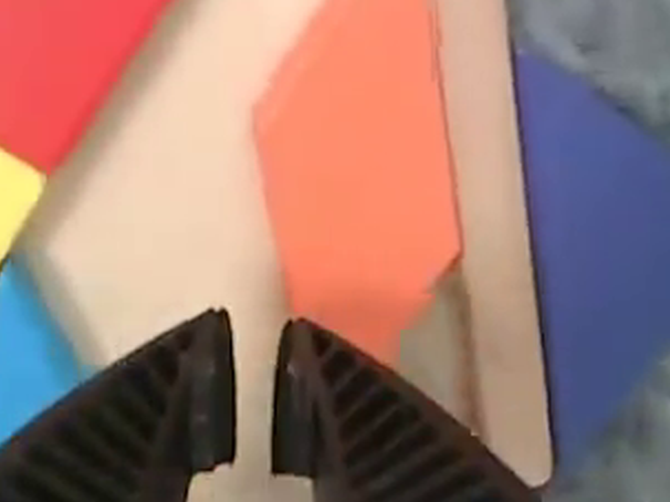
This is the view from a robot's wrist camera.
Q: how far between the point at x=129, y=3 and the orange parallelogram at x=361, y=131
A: 3.7 cm.
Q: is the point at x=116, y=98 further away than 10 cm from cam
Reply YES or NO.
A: YES.
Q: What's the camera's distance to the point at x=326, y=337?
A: 12.3 cm.
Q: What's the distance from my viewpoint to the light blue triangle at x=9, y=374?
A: 14.3 cm.
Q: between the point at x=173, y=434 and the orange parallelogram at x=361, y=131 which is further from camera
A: The orange parallelogram at x=361, y=131.
